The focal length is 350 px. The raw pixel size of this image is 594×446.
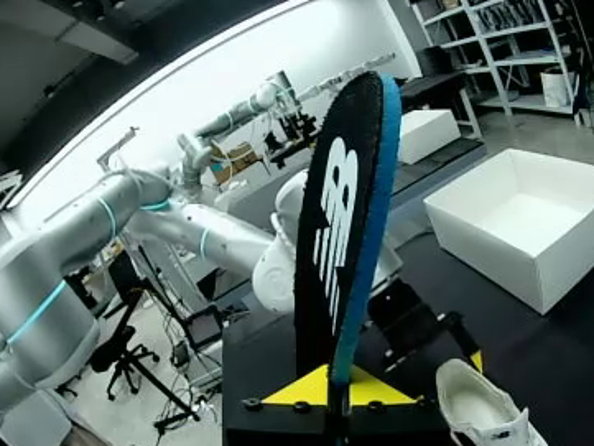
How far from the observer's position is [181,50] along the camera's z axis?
417.0 cm

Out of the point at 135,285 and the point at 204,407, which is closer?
the point at 204,407

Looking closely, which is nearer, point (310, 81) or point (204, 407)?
point (204, 407)

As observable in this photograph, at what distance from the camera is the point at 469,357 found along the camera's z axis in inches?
16.57

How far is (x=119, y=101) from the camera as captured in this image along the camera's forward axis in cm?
403.7

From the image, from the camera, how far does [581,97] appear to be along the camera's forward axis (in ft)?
7.421

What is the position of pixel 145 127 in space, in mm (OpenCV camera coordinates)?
(-2132, -1330, 4380)

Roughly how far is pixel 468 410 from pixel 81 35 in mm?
3779

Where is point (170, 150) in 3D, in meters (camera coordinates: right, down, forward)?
(-1.766, -1.002, 4.500)

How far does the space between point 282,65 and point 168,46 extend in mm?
1631

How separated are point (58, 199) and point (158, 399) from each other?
3.806 metres

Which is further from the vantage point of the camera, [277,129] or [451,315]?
[277,129]

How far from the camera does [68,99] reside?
4043mm

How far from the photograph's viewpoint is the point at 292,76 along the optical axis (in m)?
4.442

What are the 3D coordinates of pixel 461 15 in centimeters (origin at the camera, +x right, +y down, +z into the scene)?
(209.4, -284.4, 365.6)

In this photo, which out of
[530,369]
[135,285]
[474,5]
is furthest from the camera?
[474,5]

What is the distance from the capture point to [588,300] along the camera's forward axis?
43.8 cm

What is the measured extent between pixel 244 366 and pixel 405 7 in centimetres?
518.6

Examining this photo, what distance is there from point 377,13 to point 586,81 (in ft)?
10.360

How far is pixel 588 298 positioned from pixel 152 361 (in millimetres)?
3233

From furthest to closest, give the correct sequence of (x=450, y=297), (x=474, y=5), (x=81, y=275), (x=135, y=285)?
(x=81, y=275) > (x=474, y=5) > (x=135, y=285) > (x=450, y=297)

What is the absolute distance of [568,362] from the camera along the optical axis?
1.237 ft

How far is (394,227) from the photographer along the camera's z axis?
105.2cm
